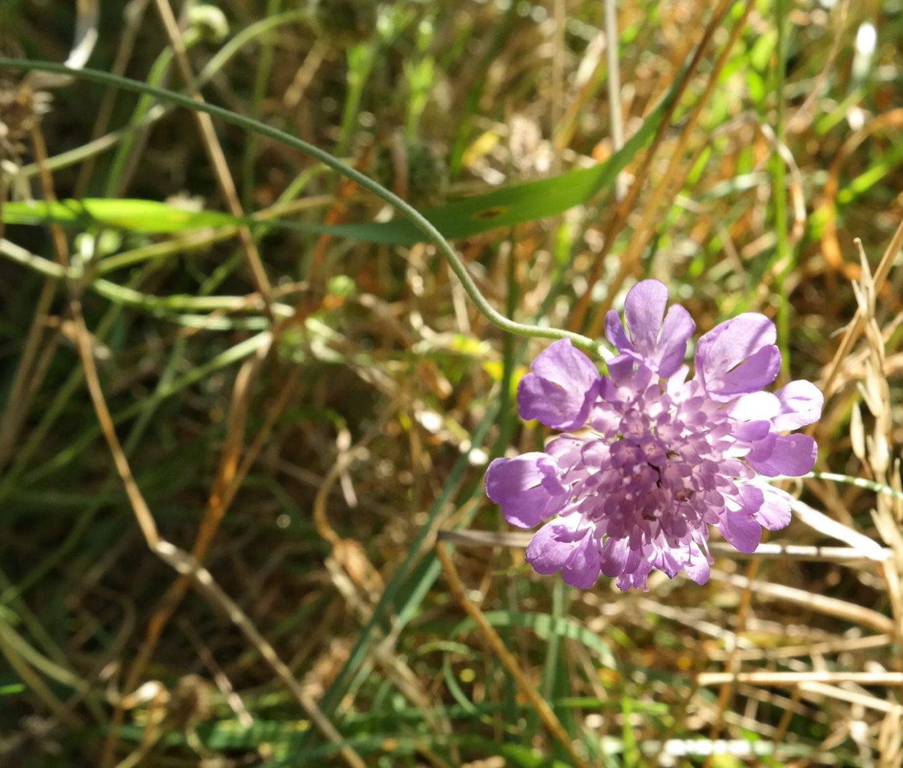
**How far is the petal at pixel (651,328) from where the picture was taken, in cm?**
~13.8 cm.

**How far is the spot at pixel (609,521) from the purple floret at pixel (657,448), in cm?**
~0.9 cm.

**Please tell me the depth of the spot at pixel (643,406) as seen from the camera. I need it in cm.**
~13.6 cm.

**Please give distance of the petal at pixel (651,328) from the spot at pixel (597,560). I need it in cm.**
~2.4 cm.

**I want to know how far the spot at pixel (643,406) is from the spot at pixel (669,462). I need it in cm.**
~0.6 cm.

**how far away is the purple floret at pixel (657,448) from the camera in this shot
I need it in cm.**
~13.6 cm.

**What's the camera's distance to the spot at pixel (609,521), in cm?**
~13.7 cm.

